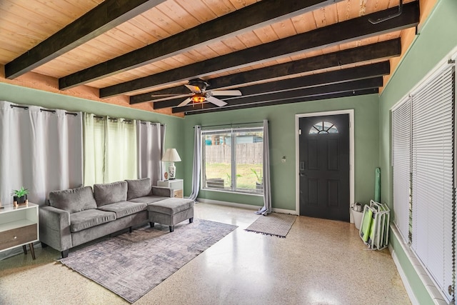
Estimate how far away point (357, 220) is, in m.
3.842
